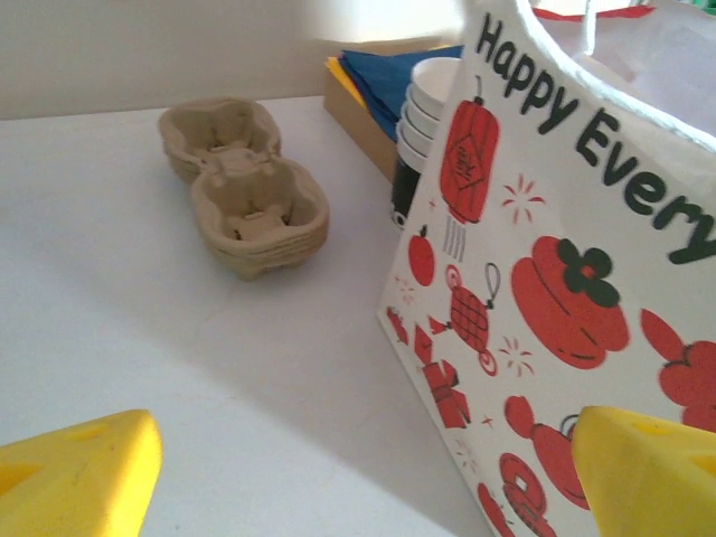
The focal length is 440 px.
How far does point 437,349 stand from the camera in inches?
11.72

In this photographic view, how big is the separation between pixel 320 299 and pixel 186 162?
0.172m

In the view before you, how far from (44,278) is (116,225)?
0.077 meters

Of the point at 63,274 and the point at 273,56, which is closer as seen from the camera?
the point at 63,274

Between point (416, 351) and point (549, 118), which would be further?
point (416, 351)

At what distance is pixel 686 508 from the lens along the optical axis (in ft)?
0.208

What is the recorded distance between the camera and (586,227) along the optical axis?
172mm

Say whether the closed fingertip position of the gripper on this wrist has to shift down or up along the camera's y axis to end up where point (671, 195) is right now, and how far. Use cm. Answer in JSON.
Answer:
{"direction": "up", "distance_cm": 5.9}

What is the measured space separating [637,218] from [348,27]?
0.547 meters

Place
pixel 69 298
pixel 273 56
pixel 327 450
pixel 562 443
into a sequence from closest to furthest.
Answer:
pixel 562 443
pixel 327 450
pixel 69 298
pixel 273 56

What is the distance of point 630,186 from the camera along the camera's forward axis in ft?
0.505

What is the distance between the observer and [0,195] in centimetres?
42.2

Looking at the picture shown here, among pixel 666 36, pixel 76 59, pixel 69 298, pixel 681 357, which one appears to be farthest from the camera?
pixel 76 59

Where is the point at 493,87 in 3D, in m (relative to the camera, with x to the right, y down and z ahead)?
(0.062, -0.082, 0.200)

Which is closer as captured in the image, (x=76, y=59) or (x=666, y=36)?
(x=666, y=36)

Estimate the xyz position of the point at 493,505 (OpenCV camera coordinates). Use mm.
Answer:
(87, 152, 279)

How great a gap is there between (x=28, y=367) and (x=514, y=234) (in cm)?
34.7

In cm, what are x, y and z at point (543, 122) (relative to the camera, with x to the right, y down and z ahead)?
(7.6, -6.0, 18.0)

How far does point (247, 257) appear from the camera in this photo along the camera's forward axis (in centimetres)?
34.2

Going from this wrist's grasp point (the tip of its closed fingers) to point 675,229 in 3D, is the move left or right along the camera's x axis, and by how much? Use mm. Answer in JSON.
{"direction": "right", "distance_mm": 104}

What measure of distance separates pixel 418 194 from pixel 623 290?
142 mm

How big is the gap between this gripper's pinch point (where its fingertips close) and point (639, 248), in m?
0.124

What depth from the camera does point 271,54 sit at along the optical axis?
1.903 feet

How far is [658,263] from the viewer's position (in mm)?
151

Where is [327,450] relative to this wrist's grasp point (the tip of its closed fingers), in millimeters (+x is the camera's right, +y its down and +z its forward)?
(-24, 94, 217)

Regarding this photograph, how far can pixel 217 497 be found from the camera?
0.283 m

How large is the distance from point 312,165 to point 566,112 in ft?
1.229
